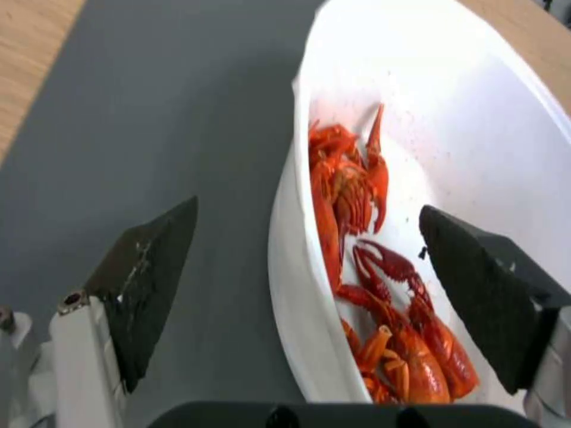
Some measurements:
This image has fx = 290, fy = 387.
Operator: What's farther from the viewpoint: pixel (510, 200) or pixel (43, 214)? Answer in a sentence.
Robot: Of pixel (510, 200) and pixel (43, 214), the one farther from the camera is pixel (510, 200).
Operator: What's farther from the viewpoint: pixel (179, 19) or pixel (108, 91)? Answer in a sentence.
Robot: Of pixel (179, 19) and pixel (108, 91), the one farther from the camera is pixel (179, 19).
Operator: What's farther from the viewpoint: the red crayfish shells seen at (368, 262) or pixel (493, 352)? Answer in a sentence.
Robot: Of the red crayfish shells seen at (368, 262) and pixel (493, 352), the one farther from the camera is the red crayfish shells seen at (368, 262).
